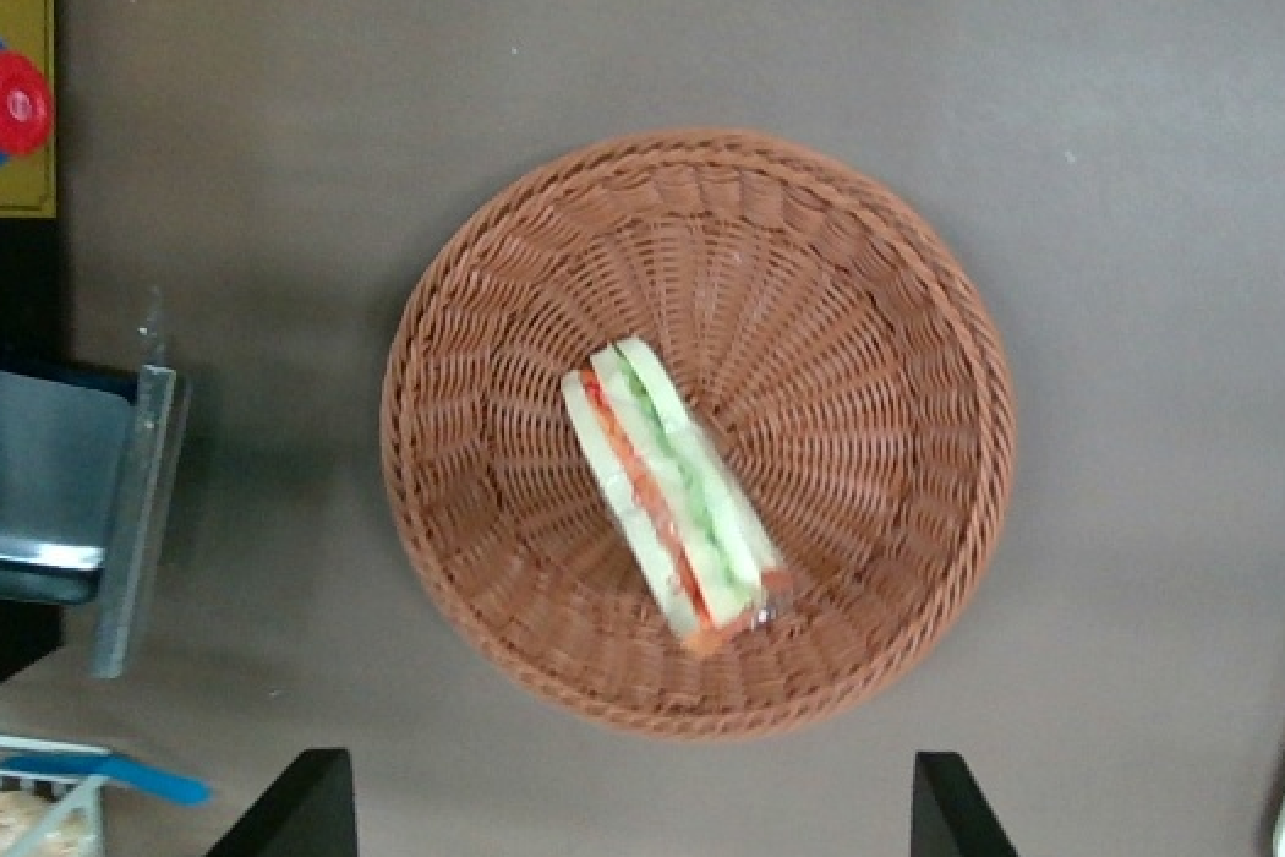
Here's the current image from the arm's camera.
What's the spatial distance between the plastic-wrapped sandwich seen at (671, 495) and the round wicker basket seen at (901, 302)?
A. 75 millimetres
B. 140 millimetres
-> B.
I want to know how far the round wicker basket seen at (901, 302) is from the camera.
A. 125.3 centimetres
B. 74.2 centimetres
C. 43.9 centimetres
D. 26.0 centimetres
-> C.
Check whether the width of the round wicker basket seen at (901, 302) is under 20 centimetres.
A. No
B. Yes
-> A.
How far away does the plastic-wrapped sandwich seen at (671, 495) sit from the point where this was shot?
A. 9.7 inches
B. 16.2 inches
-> B.
